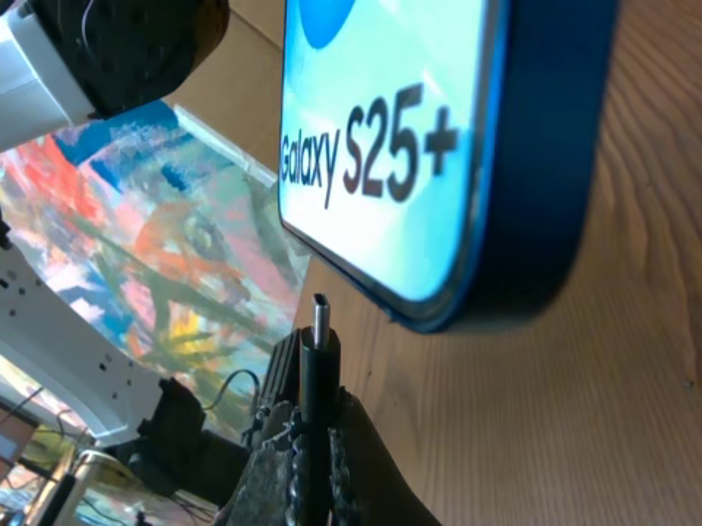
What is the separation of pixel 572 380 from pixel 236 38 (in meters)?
0.70

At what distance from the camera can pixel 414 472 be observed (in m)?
0.35

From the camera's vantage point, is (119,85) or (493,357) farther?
(493,357)

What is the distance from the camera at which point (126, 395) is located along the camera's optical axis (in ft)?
1.31

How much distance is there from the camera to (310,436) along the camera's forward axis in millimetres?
81

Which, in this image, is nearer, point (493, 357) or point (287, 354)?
point (493, 357)

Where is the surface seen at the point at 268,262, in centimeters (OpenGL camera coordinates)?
(-19.4, 0.2, -108.9)

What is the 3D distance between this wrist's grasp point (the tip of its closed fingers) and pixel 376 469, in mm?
30

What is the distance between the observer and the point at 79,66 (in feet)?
0.64

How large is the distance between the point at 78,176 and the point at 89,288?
1.271ft

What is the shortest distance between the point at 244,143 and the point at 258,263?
318mm

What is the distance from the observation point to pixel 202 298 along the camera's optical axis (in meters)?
1.21

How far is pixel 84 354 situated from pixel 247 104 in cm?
57.1

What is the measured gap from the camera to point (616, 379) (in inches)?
10.94

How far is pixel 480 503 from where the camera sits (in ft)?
0.98

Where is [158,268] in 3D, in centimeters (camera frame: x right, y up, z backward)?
(-48.5, -1.3, -115.1)

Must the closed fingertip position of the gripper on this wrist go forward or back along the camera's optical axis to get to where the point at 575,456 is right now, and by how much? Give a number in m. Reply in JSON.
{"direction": "forward", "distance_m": 0.176}

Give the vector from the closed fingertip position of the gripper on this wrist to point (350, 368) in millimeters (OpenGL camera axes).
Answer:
(8, -79, -417)

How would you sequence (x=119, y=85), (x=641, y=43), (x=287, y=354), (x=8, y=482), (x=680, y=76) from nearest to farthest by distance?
(x=119, y=85) < (x=680, y=76) < (x=641, y=43) < (x=287, y=354) < (x=8, y=482)

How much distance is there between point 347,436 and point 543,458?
0.819 feet

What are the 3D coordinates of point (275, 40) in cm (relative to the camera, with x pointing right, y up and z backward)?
(-12.1, 35.5, -74.2)

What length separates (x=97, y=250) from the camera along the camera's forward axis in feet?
3.74

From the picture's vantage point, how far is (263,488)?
0.06 m

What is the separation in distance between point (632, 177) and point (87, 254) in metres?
1.19

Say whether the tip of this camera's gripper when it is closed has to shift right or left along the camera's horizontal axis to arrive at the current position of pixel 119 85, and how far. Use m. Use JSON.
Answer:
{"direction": "left", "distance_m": 0.093}

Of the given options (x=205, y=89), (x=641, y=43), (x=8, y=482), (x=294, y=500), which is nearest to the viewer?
(x=294, y=500)

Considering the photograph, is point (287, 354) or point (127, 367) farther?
point (287, 354)
